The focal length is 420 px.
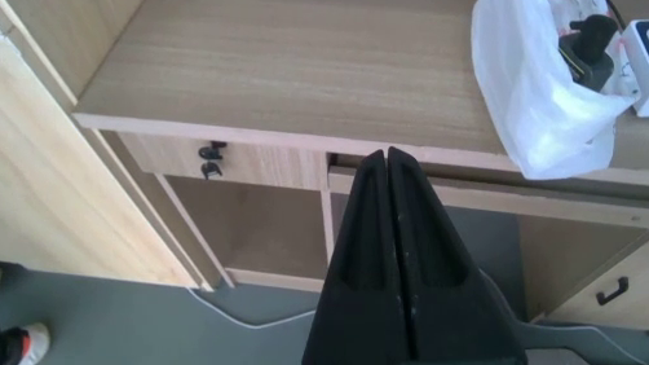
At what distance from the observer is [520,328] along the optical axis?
0.991 m

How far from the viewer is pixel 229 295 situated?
1062mm

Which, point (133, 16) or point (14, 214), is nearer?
point (133, 16)

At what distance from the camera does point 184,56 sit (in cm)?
54.6

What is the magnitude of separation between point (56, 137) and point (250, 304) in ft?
2.078

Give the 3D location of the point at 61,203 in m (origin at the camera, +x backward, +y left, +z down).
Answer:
(-0.700, 0.425, 0.034)

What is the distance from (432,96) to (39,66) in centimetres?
43.2

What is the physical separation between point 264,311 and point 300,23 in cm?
70.8

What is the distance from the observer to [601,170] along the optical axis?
44.0 centimetres

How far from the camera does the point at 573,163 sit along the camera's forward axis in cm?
41.4

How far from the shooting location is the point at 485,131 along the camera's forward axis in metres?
0.466

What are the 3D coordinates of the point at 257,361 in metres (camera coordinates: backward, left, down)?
(-0.971, 0.151, 0.407)

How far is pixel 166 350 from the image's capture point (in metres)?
0.995

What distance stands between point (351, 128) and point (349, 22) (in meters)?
0.190

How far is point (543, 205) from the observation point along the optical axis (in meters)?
0.534

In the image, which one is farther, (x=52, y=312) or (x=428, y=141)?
(x=52, y=312)

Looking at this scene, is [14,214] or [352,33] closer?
[352,33]

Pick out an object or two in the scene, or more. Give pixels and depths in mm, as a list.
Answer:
- bag (533, 58): 369 mm
